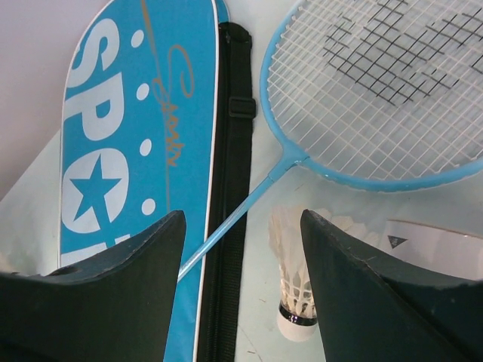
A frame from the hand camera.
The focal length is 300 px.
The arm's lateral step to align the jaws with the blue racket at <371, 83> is 9.2 cm right.
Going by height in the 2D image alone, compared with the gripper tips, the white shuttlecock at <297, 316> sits lower.
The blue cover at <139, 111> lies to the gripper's left.
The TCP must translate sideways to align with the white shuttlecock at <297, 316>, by 3.3 cm right.
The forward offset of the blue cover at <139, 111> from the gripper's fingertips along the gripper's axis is 17.4 cm.
